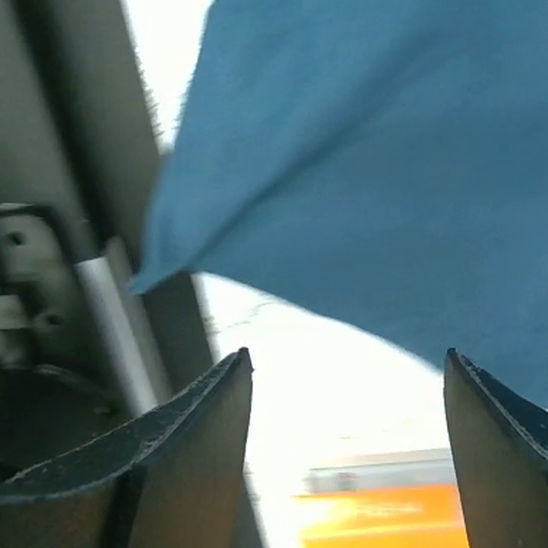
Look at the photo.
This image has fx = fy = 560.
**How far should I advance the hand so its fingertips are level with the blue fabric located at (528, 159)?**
0.10 meters

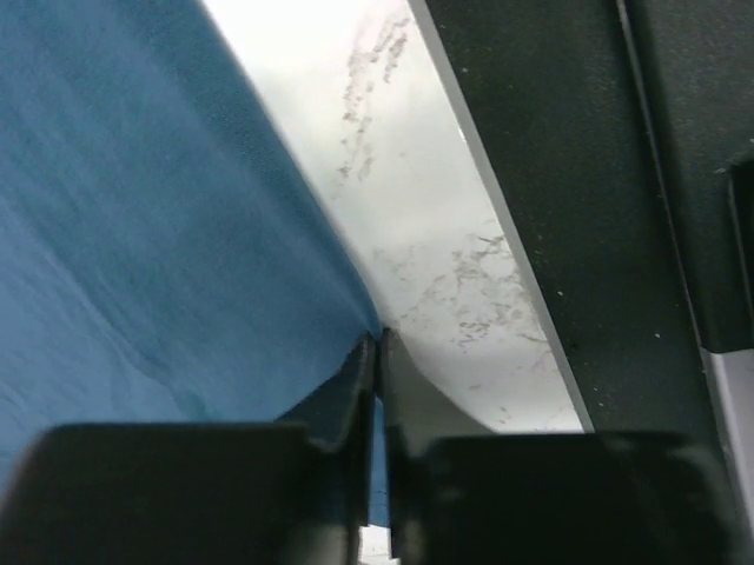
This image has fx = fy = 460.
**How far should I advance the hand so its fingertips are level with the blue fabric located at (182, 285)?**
0.02 meters

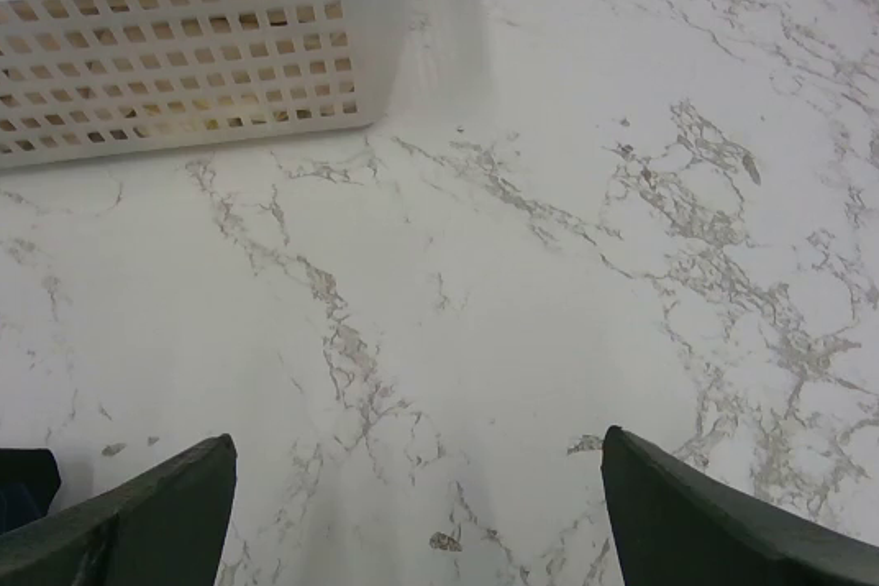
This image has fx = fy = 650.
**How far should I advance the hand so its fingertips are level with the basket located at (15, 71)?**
0.16 meters

